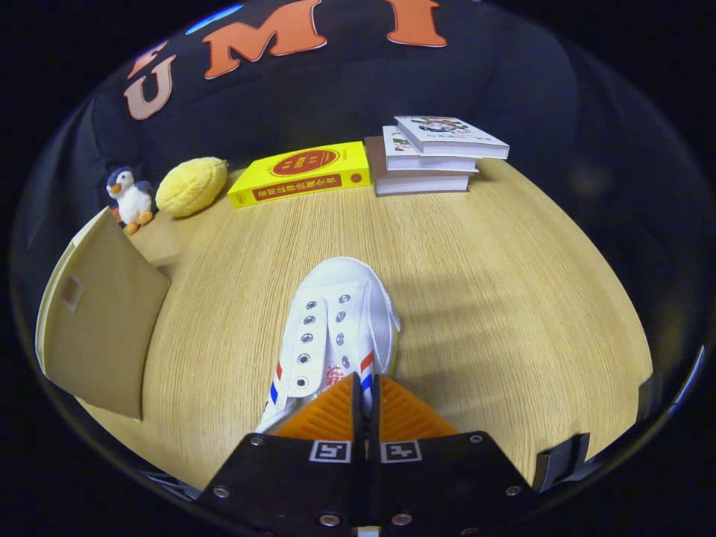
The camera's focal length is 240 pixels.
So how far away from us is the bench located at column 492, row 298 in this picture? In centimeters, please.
21.5 centimeters.

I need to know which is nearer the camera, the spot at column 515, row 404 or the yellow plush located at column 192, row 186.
The spot at column 515, row 404.

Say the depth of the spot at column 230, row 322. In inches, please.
9.3 inches.

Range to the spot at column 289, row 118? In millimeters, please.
546 millimeters.

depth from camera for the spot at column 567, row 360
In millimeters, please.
149 millimeters.

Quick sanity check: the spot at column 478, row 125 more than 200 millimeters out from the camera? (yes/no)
Yes.

